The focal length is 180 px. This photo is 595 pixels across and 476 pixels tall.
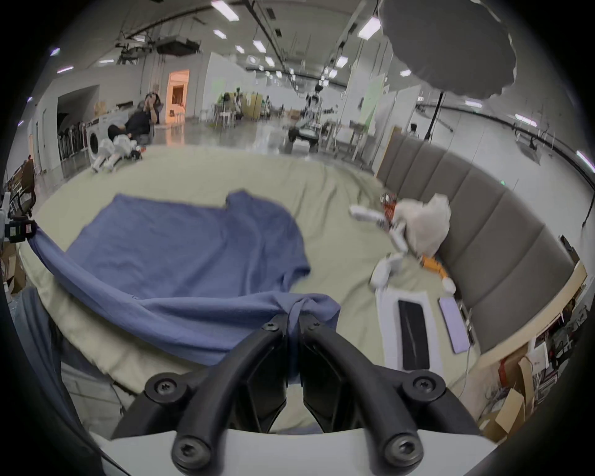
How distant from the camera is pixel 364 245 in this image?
466 millimetres

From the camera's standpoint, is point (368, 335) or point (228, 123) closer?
point (368, 335)

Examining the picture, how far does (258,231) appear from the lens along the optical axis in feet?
1.282

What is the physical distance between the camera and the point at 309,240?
0.432 metres

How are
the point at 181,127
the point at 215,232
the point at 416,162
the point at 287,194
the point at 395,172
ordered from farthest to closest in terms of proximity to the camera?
the point at 181,127 → the point at 395,172 → the point at 416,162 → the point at 287,194 → the point at 215,232

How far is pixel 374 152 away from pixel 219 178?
136.26 inches

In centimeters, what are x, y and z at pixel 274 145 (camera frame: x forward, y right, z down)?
(332.8, -48.0, -194.3)

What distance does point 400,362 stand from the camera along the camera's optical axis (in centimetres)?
22.5

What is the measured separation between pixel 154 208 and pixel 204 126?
18.113 ft

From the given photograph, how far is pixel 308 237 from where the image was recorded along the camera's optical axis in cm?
44.0

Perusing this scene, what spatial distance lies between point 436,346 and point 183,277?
521 millimetres

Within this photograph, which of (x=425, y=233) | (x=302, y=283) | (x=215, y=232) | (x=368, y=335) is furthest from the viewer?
(x=425, y=233)

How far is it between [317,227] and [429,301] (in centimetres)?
36.4

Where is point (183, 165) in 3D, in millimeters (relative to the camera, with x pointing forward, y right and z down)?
(648, -516, -330)

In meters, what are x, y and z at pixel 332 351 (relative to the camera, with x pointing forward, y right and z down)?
(0.060, 0.014, 0.045)

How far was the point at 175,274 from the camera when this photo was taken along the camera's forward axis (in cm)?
27.3

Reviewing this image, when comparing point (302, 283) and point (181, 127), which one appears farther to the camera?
point (181, 127)

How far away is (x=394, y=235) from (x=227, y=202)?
521 mm

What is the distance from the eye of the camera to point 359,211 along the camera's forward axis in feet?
1.886

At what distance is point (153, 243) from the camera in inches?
12.11

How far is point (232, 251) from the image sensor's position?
35.0cm

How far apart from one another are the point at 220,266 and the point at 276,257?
117 mm

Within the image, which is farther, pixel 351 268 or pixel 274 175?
pixel 274 175
